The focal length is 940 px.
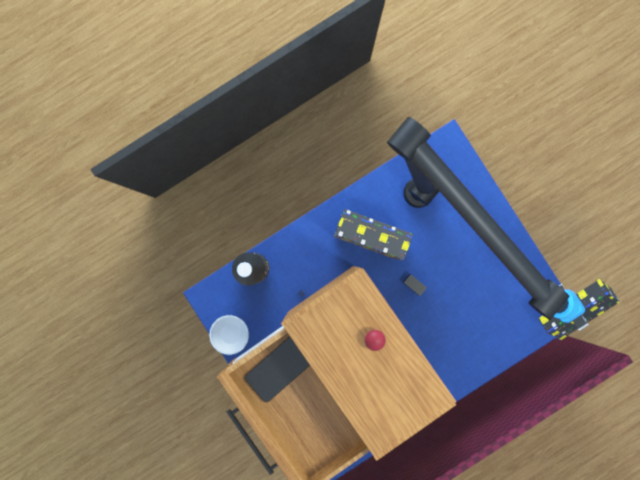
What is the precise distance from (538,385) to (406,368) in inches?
24.69

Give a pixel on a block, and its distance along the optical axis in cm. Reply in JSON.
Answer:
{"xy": [414, 284], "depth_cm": 228.5}

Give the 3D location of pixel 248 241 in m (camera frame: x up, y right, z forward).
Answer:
(-0.005, -0.230, 3.015)

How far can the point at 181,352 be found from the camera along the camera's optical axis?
3.01 metres

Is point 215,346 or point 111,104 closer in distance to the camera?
point 215,346

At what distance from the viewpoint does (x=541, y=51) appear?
3.03 m

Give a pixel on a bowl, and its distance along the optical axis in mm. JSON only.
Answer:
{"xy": [229, 334], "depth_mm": 2317}

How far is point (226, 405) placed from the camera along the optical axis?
9.859ft

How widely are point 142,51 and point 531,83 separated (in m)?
1.26

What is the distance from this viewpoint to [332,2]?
302.9 centimetres

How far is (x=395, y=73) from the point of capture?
3.02 metres

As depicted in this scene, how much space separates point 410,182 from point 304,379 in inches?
22.63

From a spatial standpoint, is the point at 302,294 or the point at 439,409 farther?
the point at 302,294

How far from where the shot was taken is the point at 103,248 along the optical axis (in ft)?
9.89

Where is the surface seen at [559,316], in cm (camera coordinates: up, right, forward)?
(-15.9, 49.9, 195.1)

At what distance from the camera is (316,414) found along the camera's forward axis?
6.656 feet

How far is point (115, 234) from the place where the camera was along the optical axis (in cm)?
301.6

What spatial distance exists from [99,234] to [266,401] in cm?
121.5

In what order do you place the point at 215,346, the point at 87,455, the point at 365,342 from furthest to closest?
the point at 87,455, the point at 215,346, the point at 365,342
